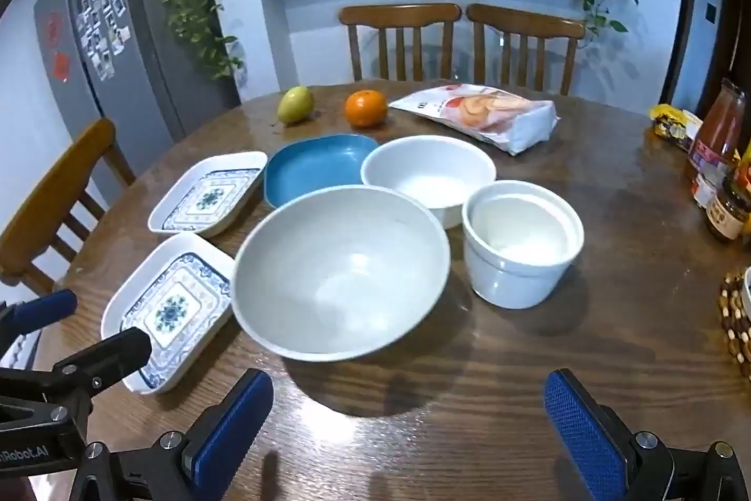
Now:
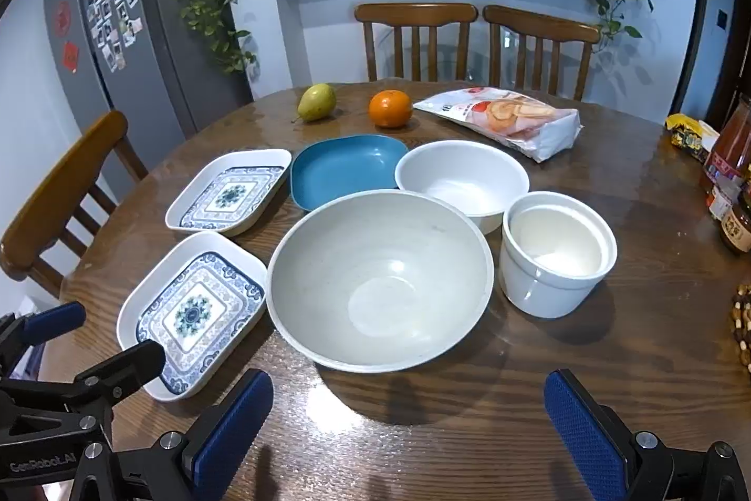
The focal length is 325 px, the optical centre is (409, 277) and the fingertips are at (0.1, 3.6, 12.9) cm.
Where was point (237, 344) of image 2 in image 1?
[210, 340]
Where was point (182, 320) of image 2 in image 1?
[161, 318]
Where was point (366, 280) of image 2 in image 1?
[331, 275]
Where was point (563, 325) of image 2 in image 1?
[532, 316]
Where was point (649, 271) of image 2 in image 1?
[629, 259]
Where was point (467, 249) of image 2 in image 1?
[427, 240]
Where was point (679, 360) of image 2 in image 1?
[662, 351]
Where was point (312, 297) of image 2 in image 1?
[277, 292]
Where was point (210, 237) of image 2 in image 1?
[188, 238]
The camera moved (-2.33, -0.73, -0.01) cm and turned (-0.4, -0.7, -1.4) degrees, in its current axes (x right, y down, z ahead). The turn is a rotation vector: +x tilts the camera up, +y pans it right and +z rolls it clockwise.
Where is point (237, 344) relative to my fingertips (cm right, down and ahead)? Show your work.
Same point in image 1: (210, 340)
Lens distortion: too large to triangulate
Depth by eye ≈ 21.1 cm
Right of the camera ≈ -12.6 cm
Down from the camera ≈ 4.9 cm
From the fingertips = (right, down, depth) - fingertips = (-12.6, 4.9, 21.1) - (0.1, 3.6, 12.9) = (-12.7, 1.3, 8.2) cm
Between the fingers? no
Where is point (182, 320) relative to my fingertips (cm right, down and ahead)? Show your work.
Same point in image 1: (161, 318)
Lens distortion: too large to triangulate
Depth by eye ≈ 23.4 cm
Right of the camera ≈ -20.0 cm
Down from the camera ≈ 3.8 cm
From the fingertips = (right, down, depth) - fingertips = (-20.0, 3.8, 23.4) - (0.1, 3.6, 12.9) = (-20.1, 0.2, 10.5) cm
Between the fingers? no
